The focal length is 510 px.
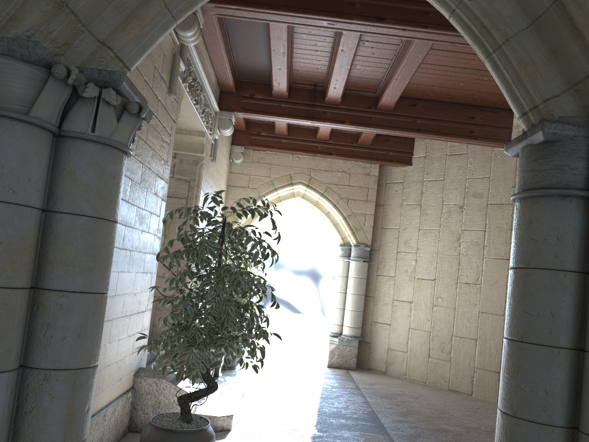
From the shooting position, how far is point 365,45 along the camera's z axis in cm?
461

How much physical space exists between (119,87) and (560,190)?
138cm

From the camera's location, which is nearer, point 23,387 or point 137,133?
point 23,387

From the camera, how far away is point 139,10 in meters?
1.59

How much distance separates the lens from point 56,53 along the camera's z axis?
1542mm

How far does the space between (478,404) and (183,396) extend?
4098 millimetres

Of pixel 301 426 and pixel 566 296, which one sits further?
pixel 301 426

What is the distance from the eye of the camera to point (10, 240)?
140 cm

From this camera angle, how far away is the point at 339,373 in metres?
6.74

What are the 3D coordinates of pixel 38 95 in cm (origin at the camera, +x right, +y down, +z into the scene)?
(-72, -42, 144)

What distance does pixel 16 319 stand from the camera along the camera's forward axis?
1433mm

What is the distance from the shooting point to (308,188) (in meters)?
7.27

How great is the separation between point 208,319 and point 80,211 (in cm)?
128

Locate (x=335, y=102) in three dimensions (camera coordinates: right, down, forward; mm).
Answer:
(447, -1573, 5622)

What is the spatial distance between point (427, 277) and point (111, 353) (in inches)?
187

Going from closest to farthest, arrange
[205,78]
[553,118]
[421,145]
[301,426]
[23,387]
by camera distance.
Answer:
[23,387] → [553,118] → [301,426] → [205,78] → [421,145]

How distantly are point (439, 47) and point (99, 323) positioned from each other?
3.97m

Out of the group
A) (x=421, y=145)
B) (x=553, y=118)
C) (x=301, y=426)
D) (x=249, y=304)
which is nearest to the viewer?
(x=553, y=118)

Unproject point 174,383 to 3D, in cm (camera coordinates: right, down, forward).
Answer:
(-83, 96, 353)

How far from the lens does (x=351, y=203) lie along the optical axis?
727 cm

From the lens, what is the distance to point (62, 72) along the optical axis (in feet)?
4.78

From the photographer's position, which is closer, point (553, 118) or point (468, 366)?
point (553, 118)

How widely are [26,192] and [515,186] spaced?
5.86 meters
